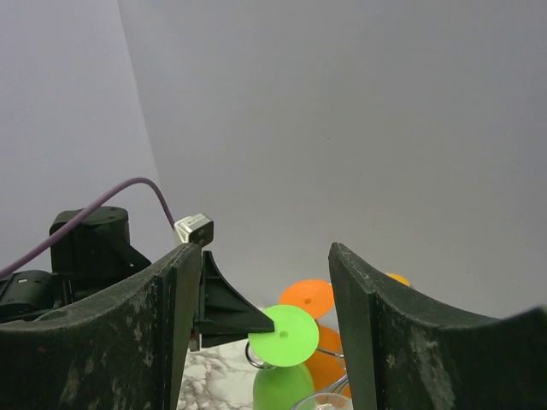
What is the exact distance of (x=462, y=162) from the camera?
21.92 inches

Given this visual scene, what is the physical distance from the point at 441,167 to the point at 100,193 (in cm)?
79.9

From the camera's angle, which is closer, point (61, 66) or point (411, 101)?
point (411, 101)

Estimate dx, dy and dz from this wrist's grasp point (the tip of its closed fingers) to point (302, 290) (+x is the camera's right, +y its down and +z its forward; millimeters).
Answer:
(40, 92, 297)

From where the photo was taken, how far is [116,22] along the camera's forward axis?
0.85 meters

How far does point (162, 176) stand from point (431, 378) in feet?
3.30

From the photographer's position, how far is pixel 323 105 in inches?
25.11

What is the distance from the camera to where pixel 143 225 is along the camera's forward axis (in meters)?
0.99

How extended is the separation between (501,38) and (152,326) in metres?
0.58

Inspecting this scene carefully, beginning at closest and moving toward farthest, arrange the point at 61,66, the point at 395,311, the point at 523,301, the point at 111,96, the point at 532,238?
the point at 395,311
the point at 532,238
the point at 523,301
the point at 61,66
the point at 111,96

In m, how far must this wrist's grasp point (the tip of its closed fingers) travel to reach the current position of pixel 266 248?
0.74

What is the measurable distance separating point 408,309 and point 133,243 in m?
1.00

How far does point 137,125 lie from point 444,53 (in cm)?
77.8

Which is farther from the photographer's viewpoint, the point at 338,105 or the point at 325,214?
the point at 325,214

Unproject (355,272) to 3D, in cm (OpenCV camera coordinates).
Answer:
(2.5, 2.0, 10.3)

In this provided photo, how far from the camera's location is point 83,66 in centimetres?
79.4

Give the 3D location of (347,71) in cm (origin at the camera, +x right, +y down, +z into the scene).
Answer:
(12.5, -24.0, 58.7)

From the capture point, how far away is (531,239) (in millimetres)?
555

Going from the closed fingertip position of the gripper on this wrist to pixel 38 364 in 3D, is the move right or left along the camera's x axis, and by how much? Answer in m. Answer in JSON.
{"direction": "left", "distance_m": 0.032}

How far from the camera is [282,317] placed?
37.5 centimetres

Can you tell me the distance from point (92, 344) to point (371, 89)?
0.60m

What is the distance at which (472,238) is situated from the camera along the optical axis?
601 millimetres

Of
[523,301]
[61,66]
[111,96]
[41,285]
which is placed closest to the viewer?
[41,285]

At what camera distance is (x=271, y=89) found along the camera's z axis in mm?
683

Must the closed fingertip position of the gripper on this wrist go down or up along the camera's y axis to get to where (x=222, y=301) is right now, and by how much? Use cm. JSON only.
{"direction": "down", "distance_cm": 8.5}

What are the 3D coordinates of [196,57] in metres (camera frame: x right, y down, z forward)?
(-0.181, -0.339, 0.753)
